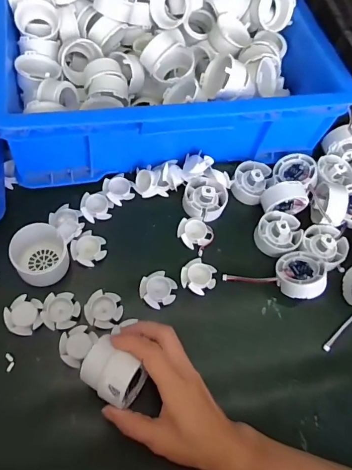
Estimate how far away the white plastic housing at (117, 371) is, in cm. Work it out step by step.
Opposite edges: (88, 352), (138, 394)
True span ≈ 5.9 cm
Apparent span = √((138 - 88)² + (394 - 352)²) = 65 px
Focal length ≈ 390 px
Depth = focal length · true span / apparent span = 390 · 5.9 / 65 = 35.4 cm
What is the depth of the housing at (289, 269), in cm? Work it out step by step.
Opposite edges: (222, 274), (314, 298)
True span ≈ 11.0 cm
Apparent span = √((314 - 222)² + (298 - 274)²) = 95 px
Depth = focal length · true span / apparent span = 390 · 11.0 / 95 = 45.2 cm
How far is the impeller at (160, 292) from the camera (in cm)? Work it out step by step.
Opposite edges: (158, 270), (157, 309)
True span ≈ 4.5 cm
Apparent span = √((158 - 157)² + (309 - 270)²) = 39 px
Depth = focal length · true span / apparent span = 390 · 4.5 / 39 = 45.0 cm
